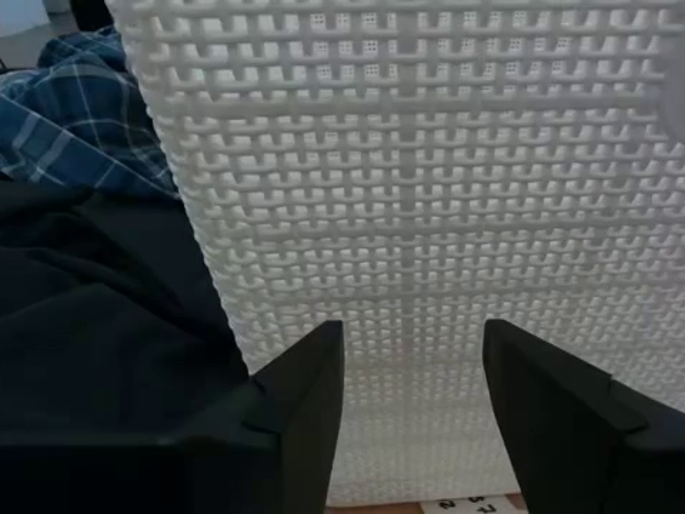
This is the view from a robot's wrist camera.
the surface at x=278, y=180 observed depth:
9.9 centimetres
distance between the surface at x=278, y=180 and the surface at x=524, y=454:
7.2 centimetres
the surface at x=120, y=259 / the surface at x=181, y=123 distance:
15.8 centimetres
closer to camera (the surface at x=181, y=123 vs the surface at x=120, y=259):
The surface at x=181, y=123
